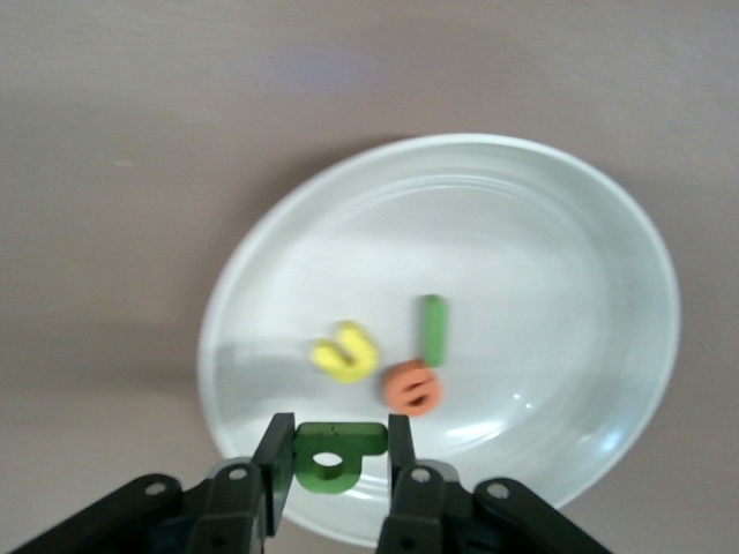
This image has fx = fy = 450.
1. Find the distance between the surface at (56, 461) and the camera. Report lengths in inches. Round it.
9
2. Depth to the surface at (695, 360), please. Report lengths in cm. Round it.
23
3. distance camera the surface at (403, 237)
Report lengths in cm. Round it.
18
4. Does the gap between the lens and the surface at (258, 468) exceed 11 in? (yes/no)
No.
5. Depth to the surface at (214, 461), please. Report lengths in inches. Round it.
9
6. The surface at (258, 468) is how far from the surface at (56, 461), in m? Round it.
0.16
